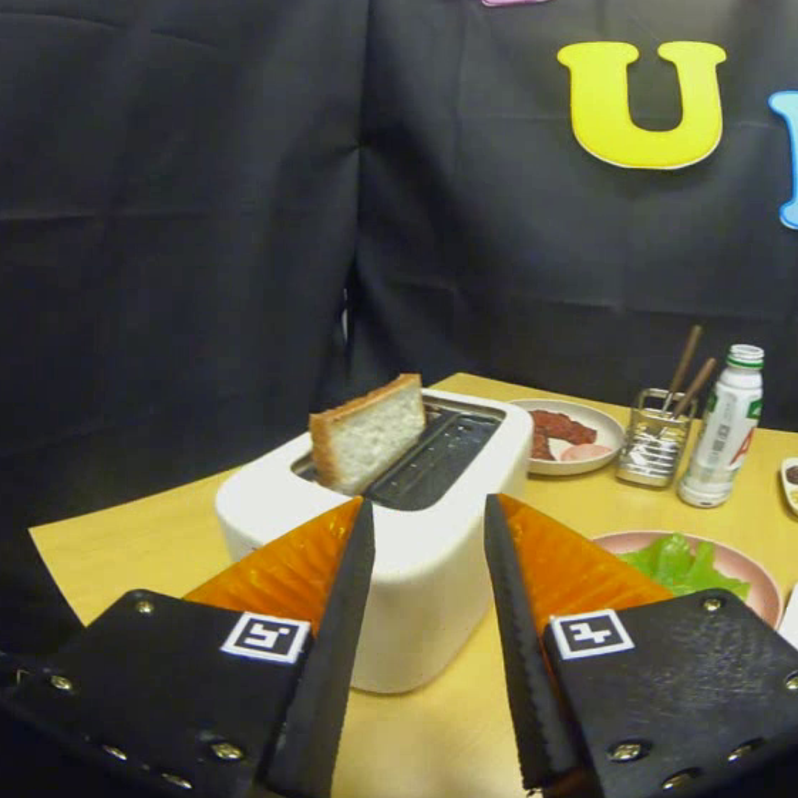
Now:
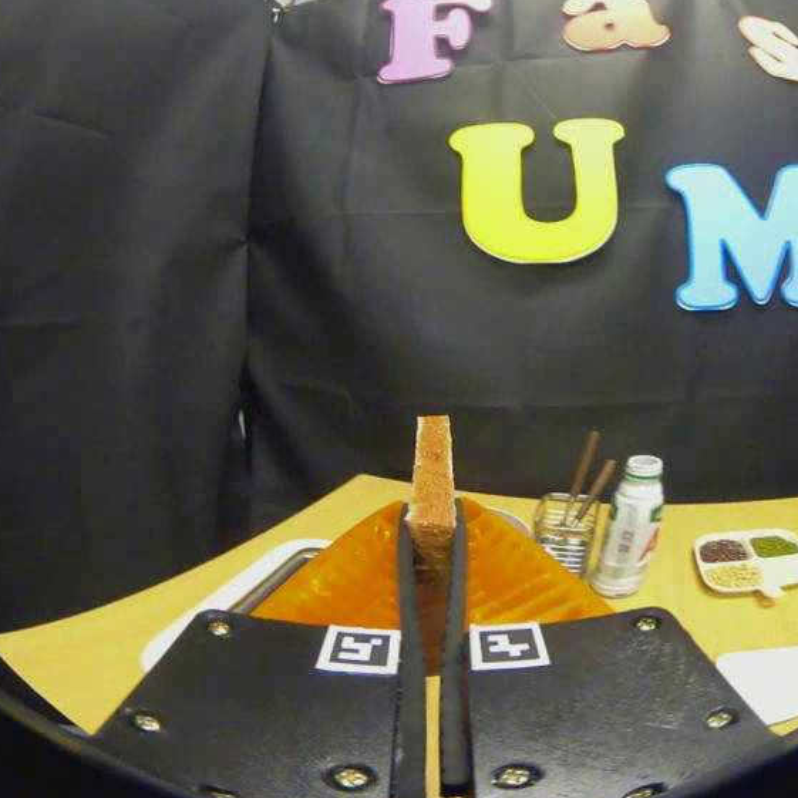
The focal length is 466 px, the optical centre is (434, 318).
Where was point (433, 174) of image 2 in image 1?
[541, 85]
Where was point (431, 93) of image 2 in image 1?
[536, 14]
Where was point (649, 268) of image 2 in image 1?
[753, 183]
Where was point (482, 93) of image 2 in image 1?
[586, 15]
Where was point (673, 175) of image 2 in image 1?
[775, 99]
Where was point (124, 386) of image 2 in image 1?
[232, 278]
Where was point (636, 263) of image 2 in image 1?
[740, 178]
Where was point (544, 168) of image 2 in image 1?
[649, 83]
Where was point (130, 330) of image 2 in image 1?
[241, 225]
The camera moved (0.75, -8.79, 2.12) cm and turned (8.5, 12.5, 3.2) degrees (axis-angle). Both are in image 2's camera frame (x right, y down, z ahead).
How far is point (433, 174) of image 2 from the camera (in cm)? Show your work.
Same point in image 1: (541, 85)
Lens distortion: too large to triangulate
Depth ≈ 88.4 cm
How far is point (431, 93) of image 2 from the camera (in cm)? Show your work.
Same point in image 1: (536, 14)
Lens distortion: too large to triangulate
Depth ≈ 90.2 cm
